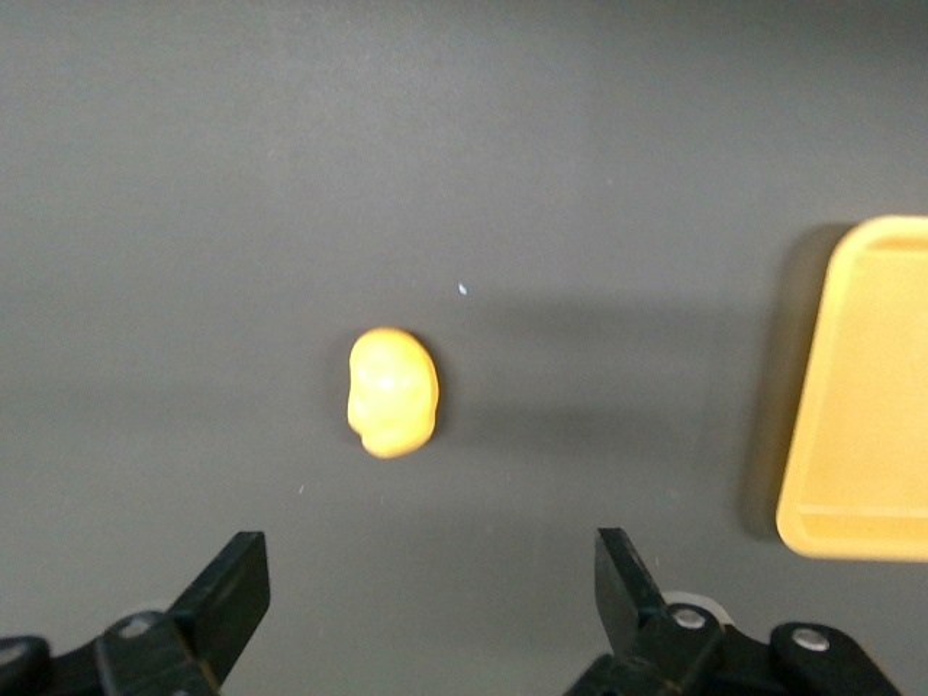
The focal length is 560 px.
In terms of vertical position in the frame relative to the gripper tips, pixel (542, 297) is further up.
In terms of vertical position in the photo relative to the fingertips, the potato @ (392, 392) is further up.
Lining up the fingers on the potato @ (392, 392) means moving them 4 cm to the left and 2 cm up.
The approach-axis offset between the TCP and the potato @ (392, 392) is 23 cm.
